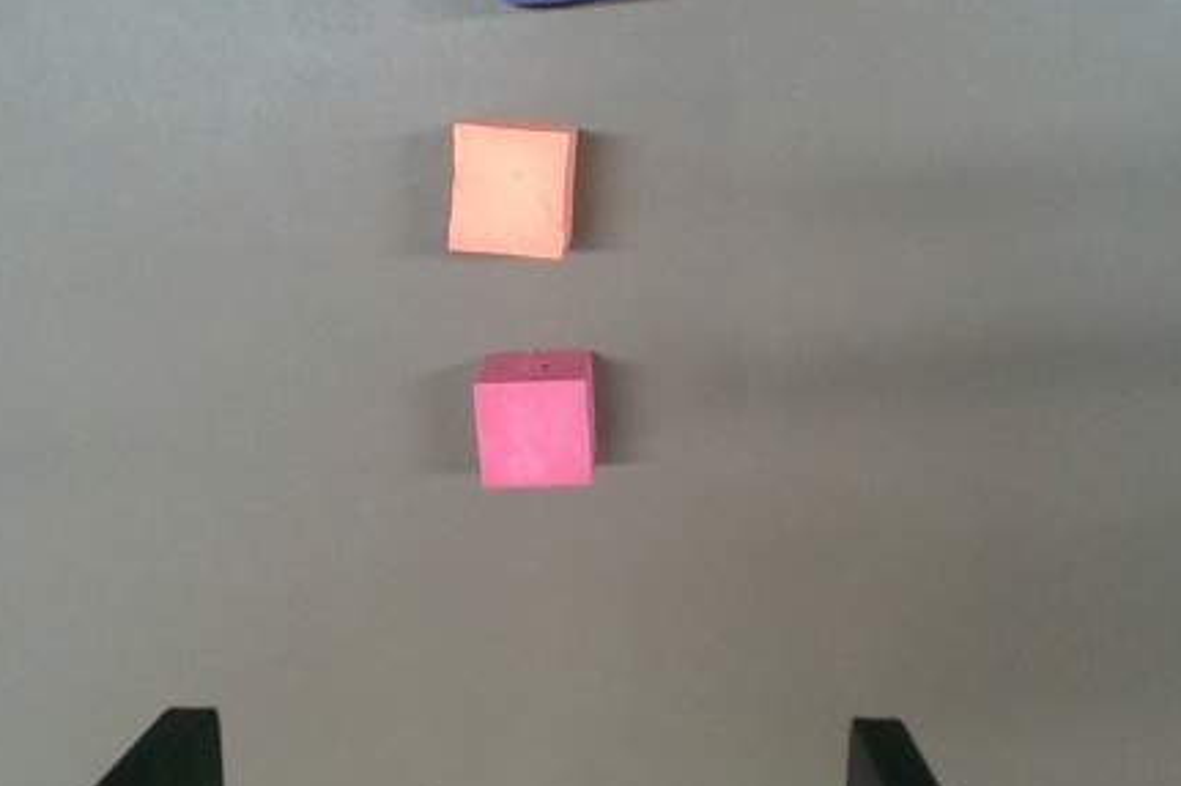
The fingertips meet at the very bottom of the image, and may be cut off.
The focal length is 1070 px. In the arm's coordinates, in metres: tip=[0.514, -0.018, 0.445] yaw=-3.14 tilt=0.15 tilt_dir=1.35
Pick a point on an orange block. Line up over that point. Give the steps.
Orange block: at (513, 201)
Where the gripper would land: (610, 303)
Error right in the picture ≈ -0.046 m
Error up in the picture ≈ 0.062 m
Picture right, in the arm's axes = (cos(yaw), sin(yaw)) = (cos(-3.14), sin(-3.14)) = (-1.000, -0.002)
Picture up, in the arm's axes = (-sin(yaw), cos(yaw)) = (0.002, -1.000)
Move = error right × picture right + error up × picture up = -0.046 × (-1.000, -0.002) + 0.062 × (0.002, -1.000) = (0.046, -0.062) m
New position = tip + move = (0.514, -0.018) + (0.046, -0.062) = (0.560, -0.080) m
Length of the move = √(0.046² + (-0.062)²) = 0.077 m
Lined up to begin with (within 0.02 m)? 0.077 ≥ 0.02, so no
